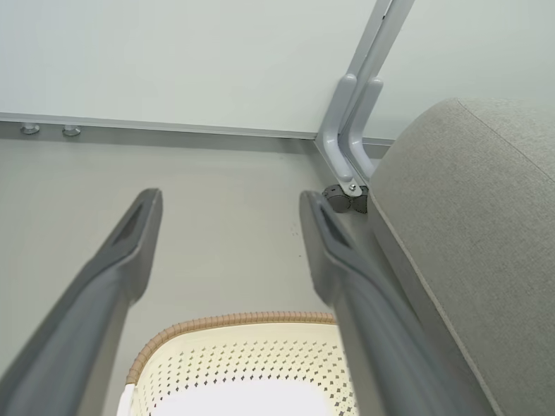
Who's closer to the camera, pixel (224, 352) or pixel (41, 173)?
Closer: pixel (224, 352)
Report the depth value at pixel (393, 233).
About 61.5cm.
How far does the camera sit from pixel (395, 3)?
Maybe 67.7cm.
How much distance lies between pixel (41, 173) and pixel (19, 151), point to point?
8.8cm or so.
